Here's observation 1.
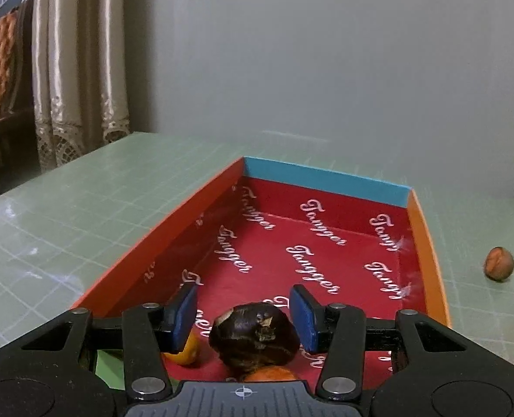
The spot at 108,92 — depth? ~57.6 centimeters.
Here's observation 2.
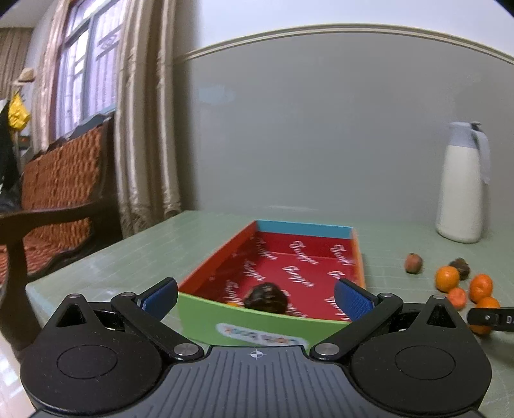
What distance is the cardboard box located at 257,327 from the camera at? ~17.8 centimeters.
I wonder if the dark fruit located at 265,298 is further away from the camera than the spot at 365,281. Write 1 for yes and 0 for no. 0
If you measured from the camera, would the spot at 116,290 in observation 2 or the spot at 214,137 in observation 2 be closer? The spot at 116,290 in observation 2.
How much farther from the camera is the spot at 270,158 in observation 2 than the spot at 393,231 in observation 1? 36.0 centimeters.
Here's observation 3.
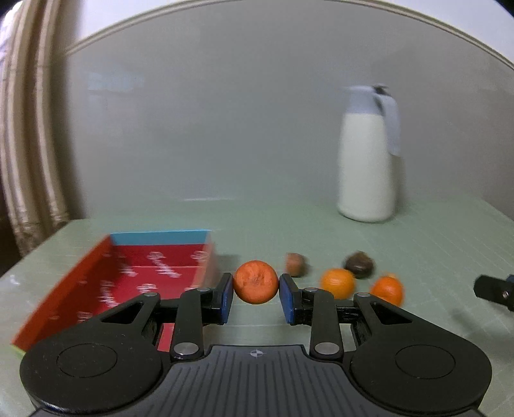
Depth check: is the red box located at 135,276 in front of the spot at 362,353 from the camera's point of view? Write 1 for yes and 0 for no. 0
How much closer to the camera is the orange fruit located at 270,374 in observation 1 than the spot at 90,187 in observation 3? 43.8 centimeters.
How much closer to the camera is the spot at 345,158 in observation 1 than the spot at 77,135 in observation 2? 29.5 centimeters.
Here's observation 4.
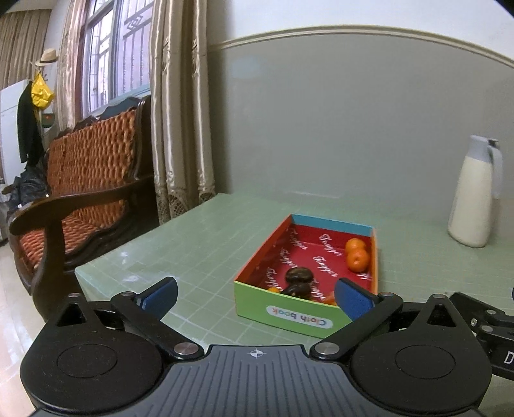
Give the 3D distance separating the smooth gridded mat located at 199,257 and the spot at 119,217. ~55.6 centimeters.
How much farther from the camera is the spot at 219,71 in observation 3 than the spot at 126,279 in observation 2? 14.0 centimeters.
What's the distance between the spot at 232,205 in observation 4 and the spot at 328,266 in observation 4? ~37.5 centimeters.
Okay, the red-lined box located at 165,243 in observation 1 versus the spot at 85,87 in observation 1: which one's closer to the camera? The red-lined box located at 165,243 in observation 1.
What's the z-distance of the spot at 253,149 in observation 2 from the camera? ~66.1 centimeters.
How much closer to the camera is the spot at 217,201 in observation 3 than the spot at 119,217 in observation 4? 22.3 centimeters.
